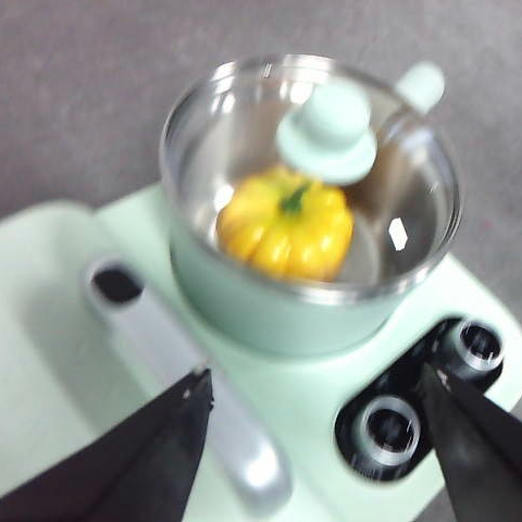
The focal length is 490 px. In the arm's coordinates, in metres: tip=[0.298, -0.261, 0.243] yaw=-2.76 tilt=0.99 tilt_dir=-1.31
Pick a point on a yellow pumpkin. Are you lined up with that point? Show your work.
Yellow pumpkin: pixel (286, 223)
Spot straight below the gripper: (281, 470)
Gap right in the picture ~ -0.002 m
Gap up in the picture ~ 0.134 m
Picture right, in the arm's axes = (cos(yaw), sin(yaw)) = (cos(-2.76), sin(-2.76)) = (-0.928, -0.372)
Picture up, in the arm's axes = (-sin(yaw), cos(yaw)) = (0.372, -0.928)
Move = gap right * picture right + gap up * picture up = -0.002 * (-0.928, -0.372) + 0.134 * (0.372, -0.928) = (0.052, -0.124) m
Goal = tip + move = (0.298, -0.261) + (0.052, -0.124) = (0.350, -0.385) m
Length of the move = sqrt(0.052**2 + (-0.124)**2) = 0.134 m
Lined up (within 0.02 m)? 0.134 >= 0.02, so no
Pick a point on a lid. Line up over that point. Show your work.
Lid: pixel (328, 132)
Spot straight below the gripper: (281, 470)
Gap right in the picture ~ 0.009 m
Gap up in the picture ~ 0.130 m
Picture right, in the arm's axes = (cos(yaw), sin(yaw)) = (cos(-2.76), sin(-2.76)) = (-0.928, -0.372)
Picture up, in the arm's axes = (-sin(yaw), cos(yaw)) = (0.372, -0.928)
Move = gap right * picture right + gap up * picture up = 0.009 * (-0.928, -0.372) + 0.130 * (0.372, -0.928) = (0.040, -0.124) m
Goal = tip + move = (0.298, -0.261) + (0.040, -0.124) = (0.338, -0.385) m
Length of the move = sqrt(0.040**2 + (-0.124)**2) = 0.130 m
Lined up to begin with (within 0.02 m)? 0.130 >= 0.02, so no
